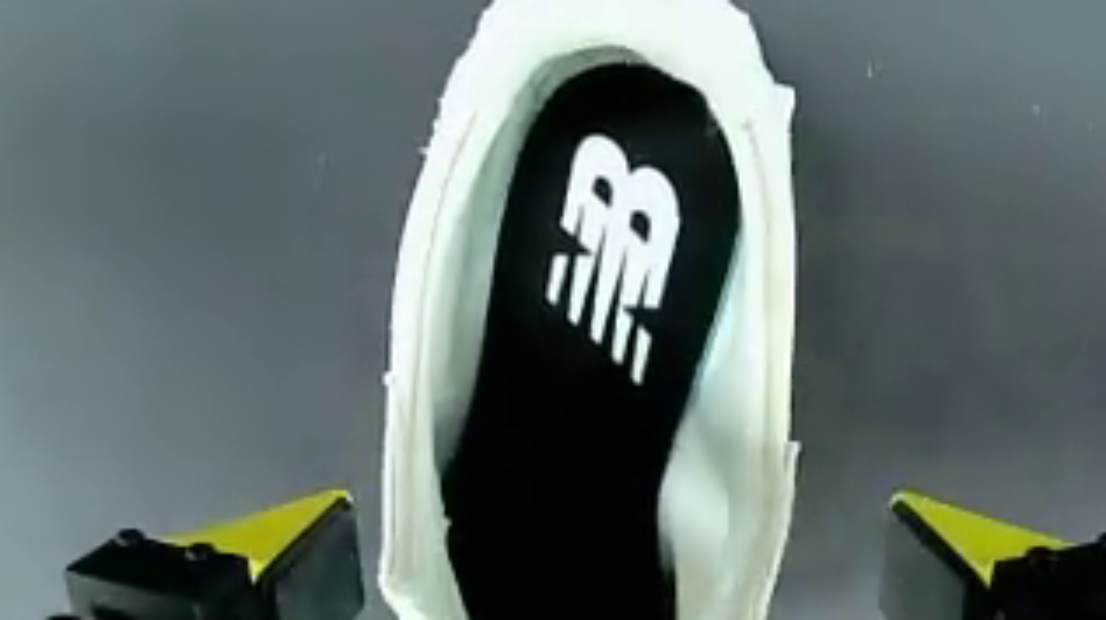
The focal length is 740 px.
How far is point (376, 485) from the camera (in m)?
0.24
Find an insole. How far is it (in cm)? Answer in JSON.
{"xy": [621, 225], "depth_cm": 18.0}
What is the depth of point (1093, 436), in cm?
23.1
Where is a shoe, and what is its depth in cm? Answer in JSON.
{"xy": [589, 453], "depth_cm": 19.0}
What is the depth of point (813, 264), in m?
0.22
